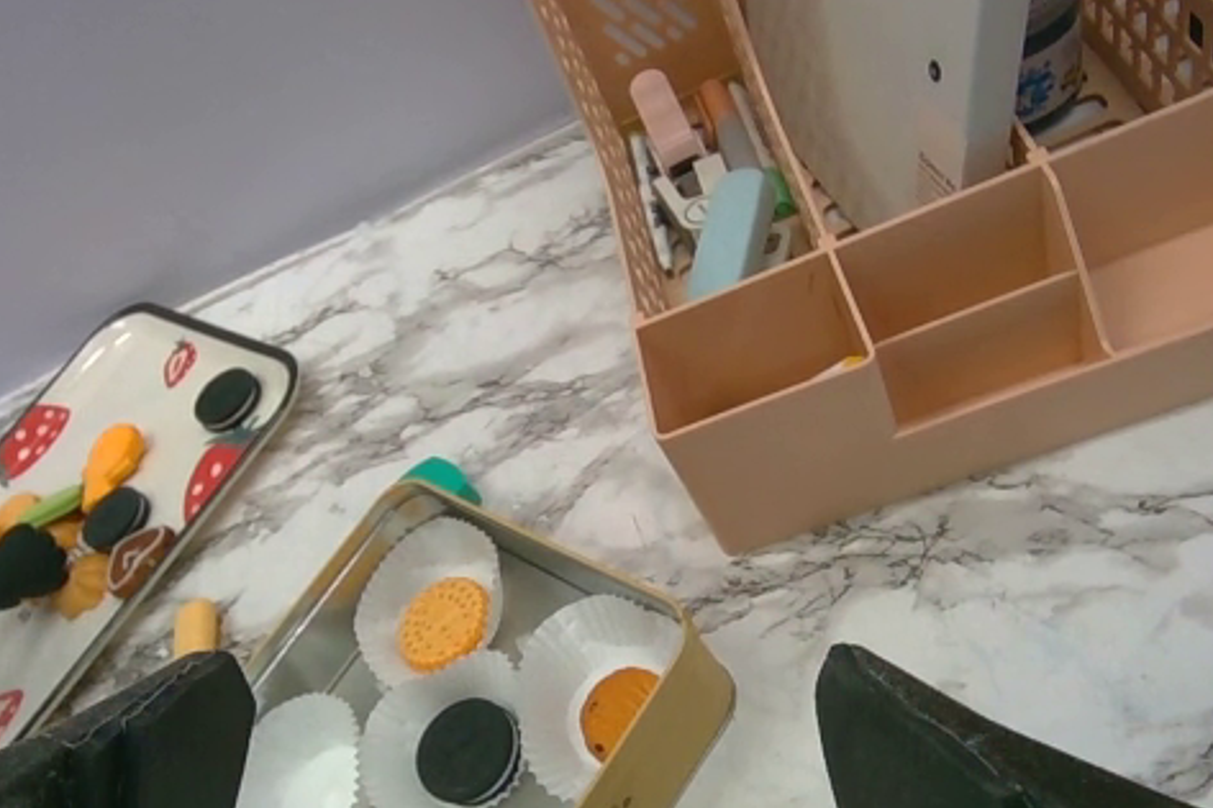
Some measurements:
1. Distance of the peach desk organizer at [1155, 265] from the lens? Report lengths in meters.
Estimated at 0.394 m.
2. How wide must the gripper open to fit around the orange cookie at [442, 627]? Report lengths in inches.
I'd put it at 2.0 in.
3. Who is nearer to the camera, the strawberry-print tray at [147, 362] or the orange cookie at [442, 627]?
The orange cookie.
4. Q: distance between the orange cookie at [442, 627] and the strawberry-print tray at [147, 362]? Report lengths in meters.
The distance is about 0.408 m.
